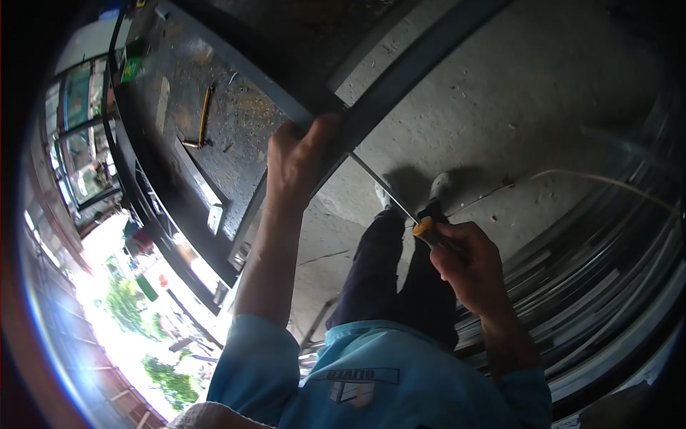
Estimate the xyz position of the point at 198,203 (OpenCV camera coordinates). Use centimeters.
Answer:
(-40.7, -1.9, 43.5)

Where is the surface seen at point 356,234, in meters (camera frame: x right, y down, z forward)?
(-0.041, 0.141, 1.308)

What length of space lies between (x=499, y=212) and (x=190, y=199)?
3.946 feet

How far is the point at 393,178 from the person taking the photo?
1007 millimetres

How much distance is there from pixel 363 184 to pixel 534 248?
81.6 cm

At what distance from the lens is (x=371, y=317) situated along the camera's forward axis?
18.91 inches

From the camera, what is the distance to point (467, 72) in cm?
70.1

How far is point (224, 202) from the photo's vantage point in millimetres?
399

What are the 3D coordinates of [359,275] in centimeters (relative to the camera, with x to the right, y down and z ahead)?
(-1.1, 18.2, 60.1)

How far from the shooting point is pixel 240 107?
285mm

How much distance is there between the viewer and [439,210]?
92.6 centimetres

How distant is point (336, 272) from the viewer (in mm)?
1498

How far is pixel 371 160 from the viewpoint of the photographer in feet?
3.300

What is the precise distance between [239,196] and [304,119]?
0.245m

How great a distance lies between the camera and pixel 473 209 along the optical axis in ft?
3.180

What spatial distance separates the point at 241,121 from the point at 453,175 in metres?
0.872
